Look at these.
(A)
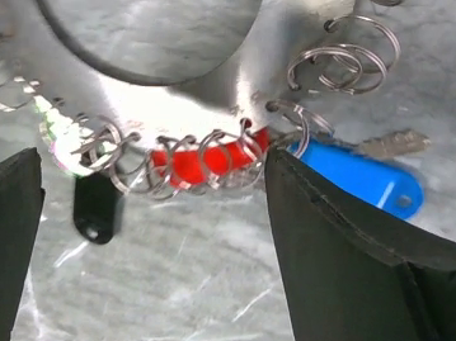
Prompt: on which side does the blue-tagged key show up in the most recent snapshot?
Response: right

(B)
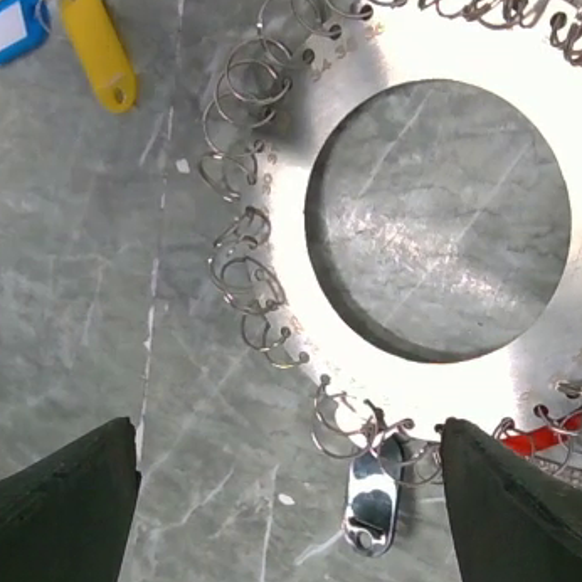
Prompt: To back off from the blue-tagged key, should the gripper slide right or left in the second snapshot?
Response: right

